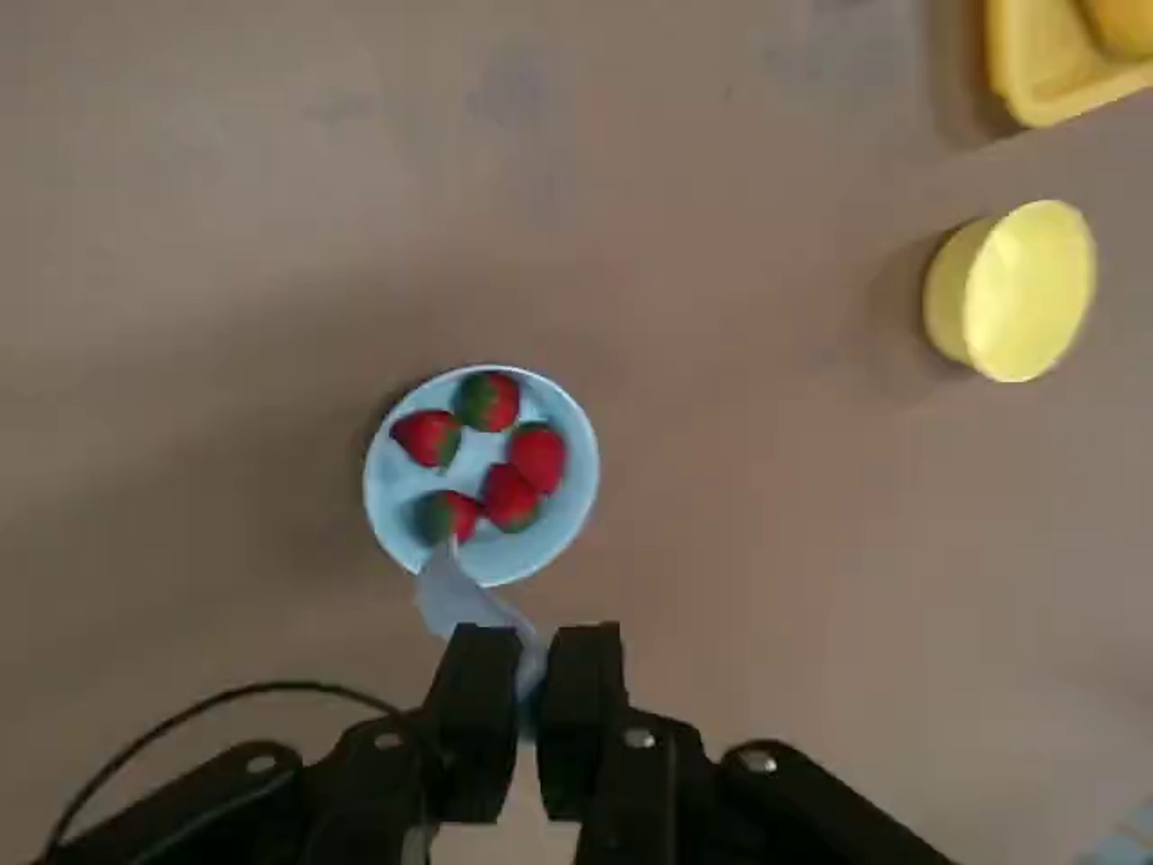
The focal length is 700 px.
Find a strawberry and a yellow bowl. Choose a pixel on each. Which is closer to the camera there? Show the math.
Strawberry: at (426, 433), depth ≈ 34.6 cm
Yellow bowl: at (1011, 283), depth ≈ 49.9 cm
Comparison: 34.6 < 49.9
Closer: strawberry
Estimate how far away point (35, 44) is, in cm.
28.0
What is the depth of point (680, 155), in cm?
39.3
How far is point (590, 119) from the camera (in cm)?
36.9
